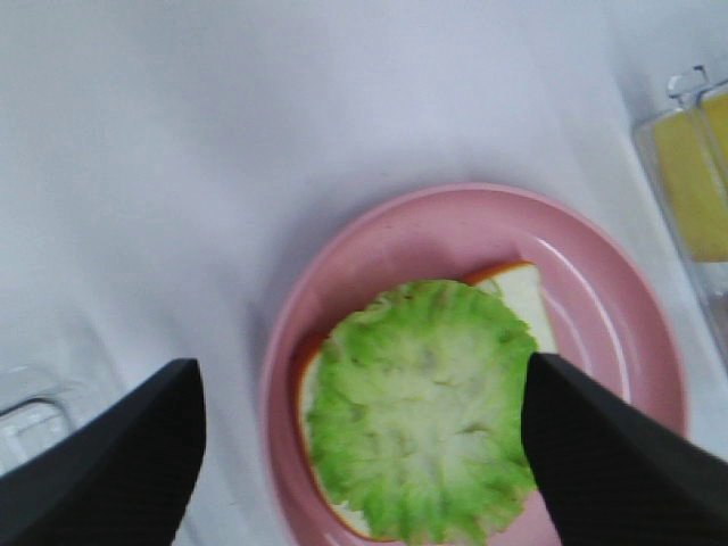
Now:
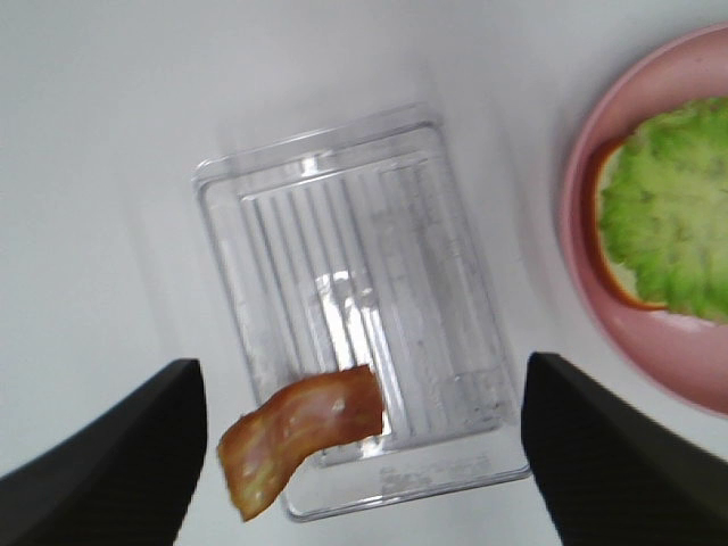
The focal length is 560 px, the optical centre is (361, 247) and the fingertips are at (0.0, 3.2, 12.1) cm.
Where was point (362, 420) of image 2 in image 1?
out of view
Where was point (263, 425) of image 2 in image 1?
out of view
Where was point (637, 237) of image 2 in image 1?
[357, 462]
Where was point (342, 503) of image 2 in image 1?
out of view
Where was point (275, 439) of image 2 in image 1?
out of view
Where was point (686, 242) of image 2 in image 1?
[411, 455]
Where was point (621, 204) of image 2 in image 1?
[331, 427]
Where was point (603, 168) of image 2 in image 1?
[304, 383]
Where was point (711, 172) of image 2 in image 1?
[421, 365]
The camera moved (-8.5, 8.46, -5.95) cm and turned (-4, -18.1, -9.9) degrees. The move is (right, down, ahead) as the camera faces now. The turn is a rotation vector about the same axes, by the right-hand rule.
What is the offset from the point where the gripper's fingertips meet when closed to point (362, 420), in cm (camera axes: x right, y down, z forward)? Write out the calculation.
Same point in image 1: out of view, so can't triangulate
Depth by eye ≈ 33.0 cm
Right of the camera = (x - centre x) · depth / focal length = (362 - 361) · 33.0 / 560 = 0.1 cm
Down from the camera = (y - centre y) · depth / focal length = (420 - 247) · 33.0 / 560 = 10.2 cm
From the fingertips = (right, down, depth) - fingertips = (0.1, 10.2, 33.0) - (0.0, 3.2, 12.1) = (0.1, 7.0, 20.9) cm
Would the fingertips close on that exact spot? no
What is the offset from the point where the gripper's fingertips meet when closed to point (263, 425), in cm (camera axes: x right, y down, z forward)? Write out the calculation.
Same point in image 1: out of view, so can't triangulate
Depth by eye ≈ 28.4 cm
Right of the camera = (x - centre x) · depth / focal length = (263 - 361) · 28.4 / 560 = -5.0 cm
Down from the camera = (y - centre y) · depth / focal length = (425 - 247) · 28.4 / 560 = 9.0 cm
From the fingertips = (right, down, depth) - fingertips = (-5.0, 9.0, 28.4) - (0.0, 3.2, 12.1) = (-5.0, 5.8, 16.3) cm
Would the fingertips close on that exact spot? no
